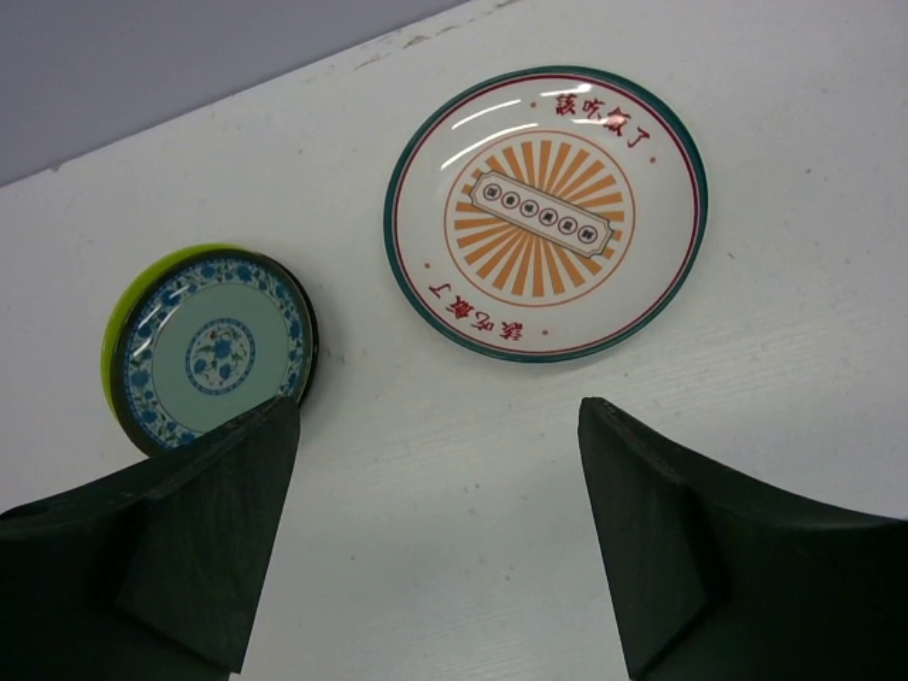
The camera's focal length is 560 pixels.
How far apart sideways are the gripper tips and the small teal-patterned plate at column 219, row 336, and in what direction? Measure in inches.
left: 6
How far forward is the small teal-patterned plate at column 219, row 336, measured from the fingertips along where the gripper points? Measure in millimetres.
165
